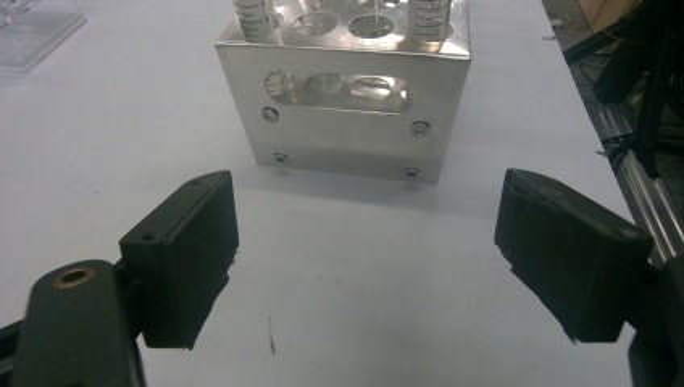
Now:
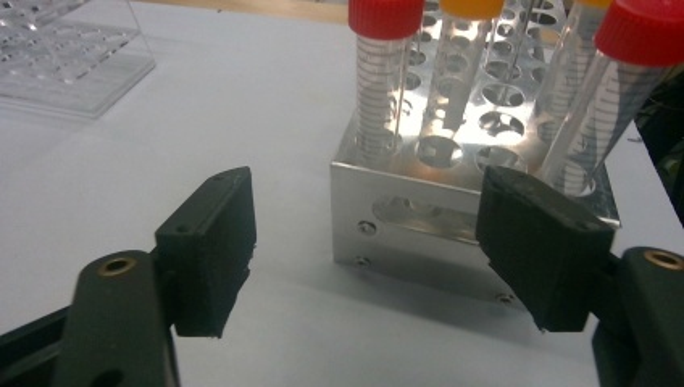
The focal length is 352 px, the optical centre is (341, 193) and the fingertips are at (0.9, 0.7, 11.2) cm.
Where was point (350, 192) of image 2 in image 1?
[243, 74]
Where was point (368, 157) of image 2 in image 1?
[251, 34]
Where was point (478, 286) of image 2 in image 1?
[384, 162]
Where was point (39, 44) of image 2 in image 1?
out of view
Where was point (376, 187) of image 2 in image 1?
[263, 63]
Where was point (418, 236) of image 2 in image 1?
[317, 115]
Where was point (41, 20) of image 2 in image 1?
out of view
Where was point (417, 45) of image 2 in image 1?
out of view
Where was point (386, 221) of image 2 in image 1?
[284, 103]
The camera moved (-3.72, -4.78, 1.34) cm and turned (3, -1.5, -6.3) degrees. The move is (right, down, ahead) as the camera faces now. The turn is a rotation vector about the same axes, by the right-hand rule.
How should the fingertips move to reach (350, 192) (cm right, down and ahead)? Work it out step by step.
Match in image 1: (243, 74)
Lens distortion: small
Corrected for the turn = (243, 74) rotated by (-3, 1.5, 6.3) degrees = (267, 86)
Shift in y = 86 - 192 = -106 px
Pixels from centre = 86 - 193 = -107 px
Depth = (focal length * move down - pixels from centre * move ahead) / shift = (352 * (-4.78) - (-107) * 1.34) / (-106) = (-1682.56 - (-143.38)) / (-106) = -1539.18 / (-106) = 14.5 cm
Right of the camera = (x - centre x) * depth / focal length = (350 - 341) * 14.5 / 352 = 0.4 cm
Down from the camera = (y - centre y) * depth / focal length = (192 - 193) * 14.5 / 352 = 0.0 cm
From the fingertips = (right, down, depth) - fingertips = (0.4, 0.0, 14.5) - (0.9, 0.7, 11.2) = (-0.5, -0.7, 3.3) cm
Between the fingers? no
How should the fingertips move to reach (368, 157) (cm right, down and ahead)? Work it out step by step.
Match in image 1: (251, 34)
Lens distortion: small
Corrected for the turn = (251, 34) rotated by (-3, 1.5, 6.3) degrees = (279, 48)
Shift in y = 48 - 157 = -109 px
Pixels from centre = 48 - 193 = -145 px
Depth = (focal length * move down - pixels from centre * move ahead) / shift = (352 * (-4.78) - (-145) * 1.34) / (-109) = (-1682.56 - (-194.3)) / (-109) = -1488.26 / (-109) = 13.7 cm
Right of the camera = (x - centre x) * depth / focal length = (368 - 341) * 13.7 / 352 = 1.1 cm
Down from the camera = (y - centre y) * depth / focal length = (157 - 193) * 13.7 / 352 = -1.4 cm
From the fingertips = (right, down, depth) - fingertips = (1.1, -1.4, 13.7) - (0.9, 0.7, 11.2) = (0.2, -2.1, 2.5) cm
Between the fingers? no
